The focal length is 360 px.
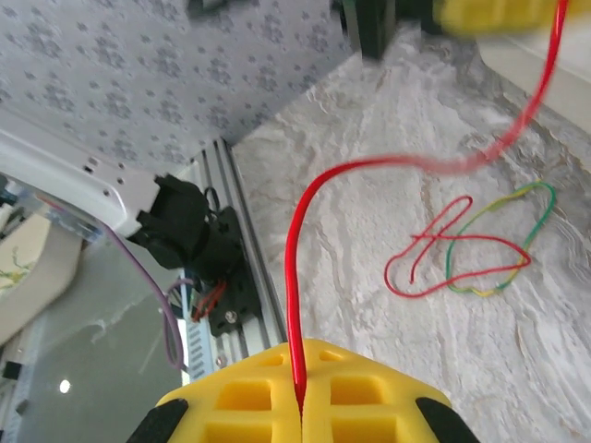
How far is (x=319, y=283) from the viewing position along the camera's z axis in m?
0.397

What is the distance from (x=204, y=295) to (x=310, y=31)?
48.1cm

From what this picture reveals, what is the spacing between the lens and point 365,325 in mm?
343

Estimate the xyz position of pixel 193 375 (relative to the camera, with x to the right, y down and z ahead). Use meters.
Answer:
(-0.122, 0.181, 0.424)

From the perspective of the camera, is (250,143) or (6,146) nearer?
(6,146)

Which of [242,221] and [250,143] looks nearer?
[242,221]

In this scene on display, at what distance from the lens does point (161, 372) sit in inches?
18.14

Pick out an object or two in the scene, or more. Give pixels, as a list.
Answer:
- red cable (294, 258)

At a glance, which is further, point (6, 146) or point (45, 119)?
point (45, 119)

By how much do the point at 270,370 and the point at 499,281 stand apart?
0.287m

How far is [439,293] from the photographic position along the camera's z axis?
0.322 m

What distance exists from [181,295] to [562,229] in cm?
45.8

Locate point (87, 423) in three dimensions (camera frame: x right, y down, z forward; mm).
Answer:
(-281, 270, 478)

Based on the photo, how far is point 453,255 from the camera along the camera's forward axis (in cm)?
33.3

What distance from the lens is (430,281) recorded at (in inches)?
13.06

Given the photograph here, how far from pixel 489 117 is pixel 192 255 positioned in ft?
1.201

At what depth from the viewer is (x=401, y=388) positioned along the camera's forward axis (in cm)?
6.6

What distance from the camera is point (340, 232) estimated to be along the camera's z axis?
1.376 ft
